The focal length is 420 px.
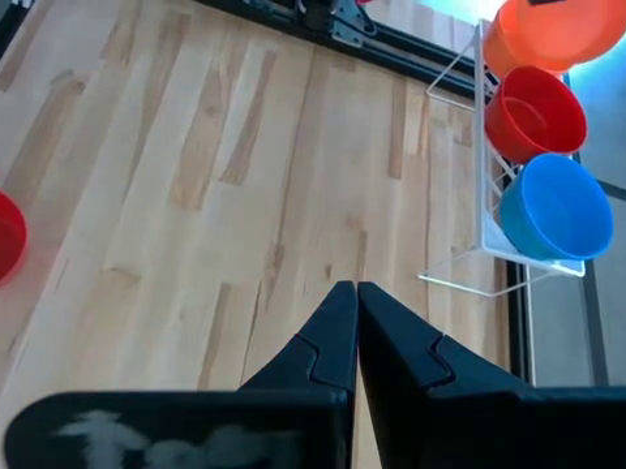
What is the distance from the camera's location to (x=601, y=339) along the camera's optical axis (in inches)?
68.60

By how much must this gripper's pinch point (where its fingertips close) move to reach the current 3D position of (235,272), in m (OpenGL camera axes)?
(-0.106, -0.028, -0.404)

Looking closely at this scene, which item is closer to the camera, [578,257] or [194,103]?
[578,257]

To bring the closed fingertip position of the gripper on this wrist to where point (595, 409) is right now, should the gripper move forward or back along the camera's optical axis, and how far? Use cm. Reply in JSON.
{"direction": "back", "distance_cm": 7.4}

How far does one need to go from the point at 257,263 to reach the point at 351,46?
1.282ft

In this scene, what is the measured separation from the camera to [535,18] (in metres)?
0.515

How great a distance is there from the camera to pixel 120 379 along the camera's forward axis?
1.444ft

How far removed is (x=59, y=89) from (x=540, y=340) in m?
1.761

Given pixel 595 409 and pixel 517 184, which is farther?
pixel 517 184

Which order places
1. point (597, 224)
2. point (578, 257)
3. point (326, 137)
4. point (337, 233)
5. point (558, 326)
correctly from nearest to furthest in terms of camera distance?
1. point (578, 257)
2. point (597, 224)
3. point (337, 233)
4. point (326, 137)
5. point (558, 326)

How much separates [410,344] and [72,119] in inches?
22.36

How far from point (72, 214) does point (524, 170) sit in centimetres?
49.6

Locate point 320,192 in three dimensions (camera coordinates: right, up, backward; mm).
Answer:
(10, 58, -585)

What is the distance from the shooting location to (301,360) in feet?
0.217

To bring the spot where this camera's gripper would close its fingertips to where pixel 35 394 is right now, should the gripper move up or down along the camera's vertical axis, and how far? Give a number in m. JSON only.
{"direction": "down", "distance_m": 0.137}

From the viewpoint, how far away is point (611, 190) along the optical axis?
2.088 meters

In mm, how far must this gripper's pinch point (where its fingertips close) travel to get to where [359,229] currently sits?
477

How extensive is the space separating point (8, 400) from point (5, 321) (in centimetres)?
7.6

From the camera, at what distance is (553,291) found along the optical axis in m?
1.757

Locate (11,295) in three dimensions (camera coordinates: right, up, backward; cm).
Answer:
(-30.8, -6.2, -43.8)

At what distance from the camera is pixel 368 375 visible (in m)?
0.091

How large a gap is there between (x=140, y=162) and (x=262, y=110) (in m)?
0.184

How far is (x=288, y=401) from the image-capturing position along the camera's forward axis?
35 mm

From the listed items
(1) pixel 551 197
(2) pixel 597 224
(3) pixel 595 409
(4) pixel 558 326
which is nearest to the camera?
(3) pixel 595 409

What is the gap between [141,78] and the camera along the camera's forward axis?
567 mm

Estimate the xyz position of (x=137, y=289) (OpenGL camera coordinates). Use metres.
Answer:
(-0.194, -0.061, -0.475)

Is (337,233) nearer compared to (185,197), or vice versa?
(185,197)
